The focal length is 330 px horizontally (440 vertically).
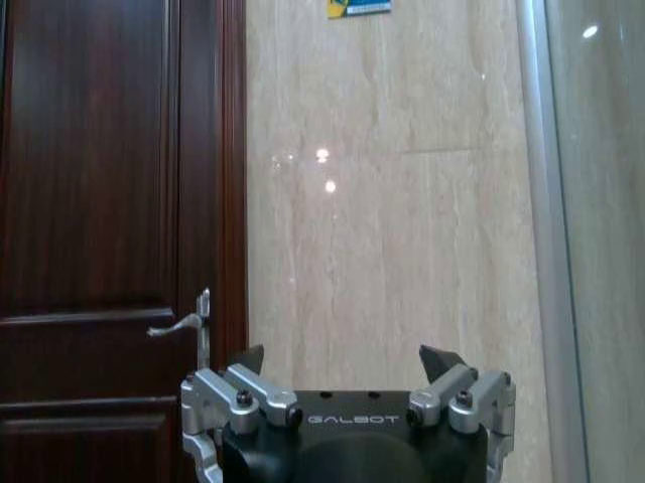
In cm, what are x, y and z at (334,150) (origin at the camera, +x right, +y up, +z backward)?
(1.3, 12.8, -58.3)

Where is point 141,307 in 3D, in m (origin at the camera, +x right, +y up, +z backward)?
(-0.393, -0.099, -0.681)

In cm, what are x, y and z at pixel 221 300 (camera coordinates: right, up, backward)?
(-18.3, -7.2, -55.9)

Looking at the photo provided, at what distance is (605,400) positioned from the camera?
48.9 centimetres

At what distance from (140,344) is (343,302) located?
17.43 inches

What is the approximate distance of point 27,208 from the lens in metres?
0.715

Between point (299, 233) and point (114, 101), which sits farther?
point (114, 101)

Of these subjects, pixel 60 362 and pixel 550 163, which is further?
pixel 60 362

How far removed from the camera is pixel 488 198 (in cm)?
55.7

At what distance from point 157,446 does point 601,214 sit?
86.2cm

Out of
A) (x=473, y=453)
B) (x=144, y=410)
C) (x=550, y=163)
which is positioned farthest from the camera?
(x=144, y=410)

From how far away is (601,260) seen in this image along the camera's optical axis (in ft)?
1.640

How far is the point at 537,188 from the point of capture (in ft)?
1.781

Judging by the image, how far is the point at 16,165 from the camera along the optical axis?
28.53 inches

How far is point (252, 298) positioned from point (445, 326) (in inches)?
13.17

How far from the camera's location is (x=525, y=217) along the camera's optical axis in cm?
55.1

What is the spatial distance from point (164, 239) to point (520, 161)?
702 millimetres

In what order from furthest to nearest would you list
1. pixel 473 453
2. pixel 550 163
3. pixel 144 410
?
pixel 144 410
pixel 550 163
pixel 473 453

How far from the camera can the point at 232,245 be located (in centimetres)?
56.4

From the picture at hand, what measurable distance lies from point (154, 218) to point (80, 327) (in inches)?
9.29

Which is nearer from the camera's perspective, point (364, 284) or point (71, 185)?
point (364, 284)

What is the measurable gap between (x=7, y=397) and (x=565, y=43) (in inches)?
47.17

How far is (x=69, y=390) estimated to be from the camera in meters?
0.677
